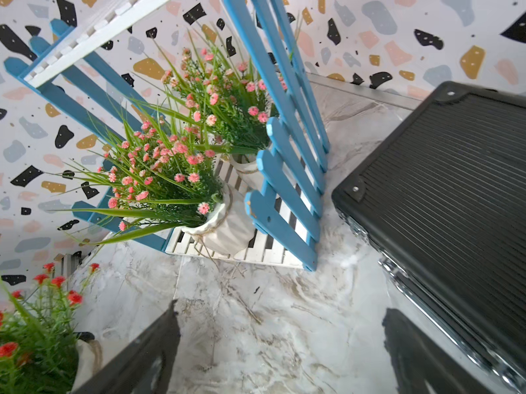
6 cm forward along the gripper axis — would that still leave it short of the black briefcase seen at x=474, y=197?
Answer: Yes
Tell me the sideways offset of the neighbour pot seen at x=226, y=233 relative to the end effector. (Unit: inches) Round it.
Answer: 3 to the left
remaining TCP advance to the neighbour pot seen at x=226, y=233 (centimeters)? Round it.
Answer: 18
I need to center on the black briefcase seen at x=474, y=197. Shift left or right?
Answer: right
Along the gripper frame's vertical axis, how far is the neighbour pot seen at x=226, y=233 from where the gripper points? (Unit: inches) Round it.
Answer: 3 down
